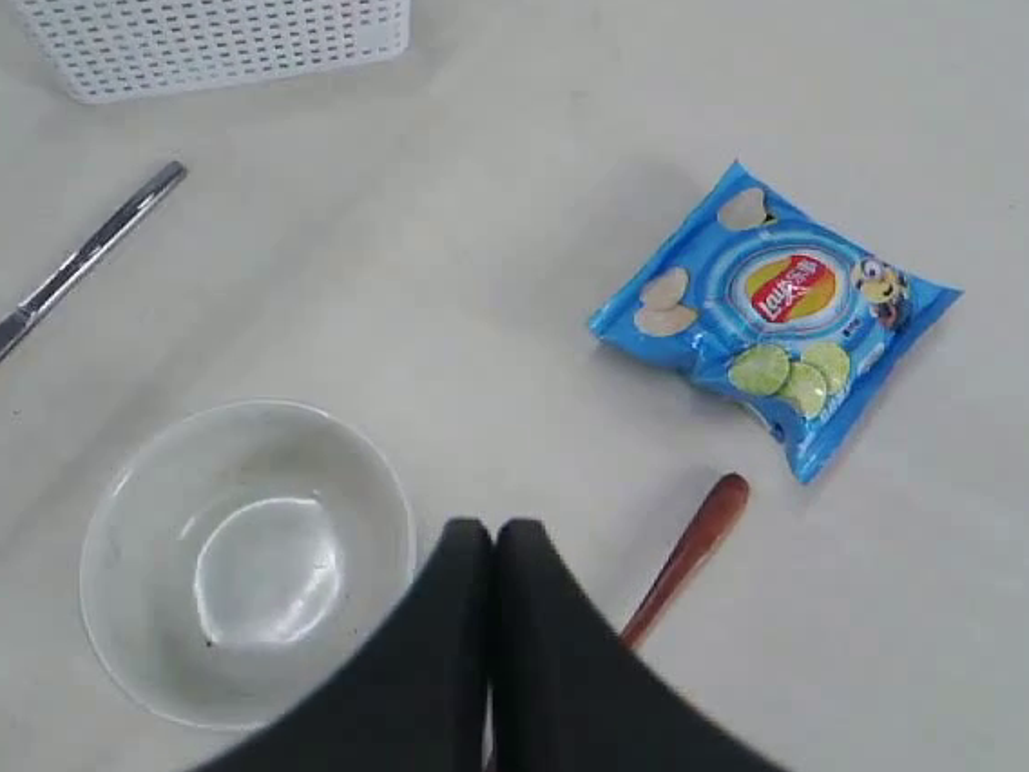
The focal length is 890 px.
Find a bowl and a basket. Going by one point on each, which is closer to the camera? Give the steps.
Bowl: at (249, 550), depth ≈ 39.0 cm
Basket: at (221, 22), depth ≈ 47.6 cm
Depths: 39.0 < 47.6
Closer to the camera: bowl
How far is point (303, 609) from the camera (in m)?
0.38
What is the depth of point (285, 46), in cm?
49.5
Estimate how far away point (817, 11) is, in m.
0.53
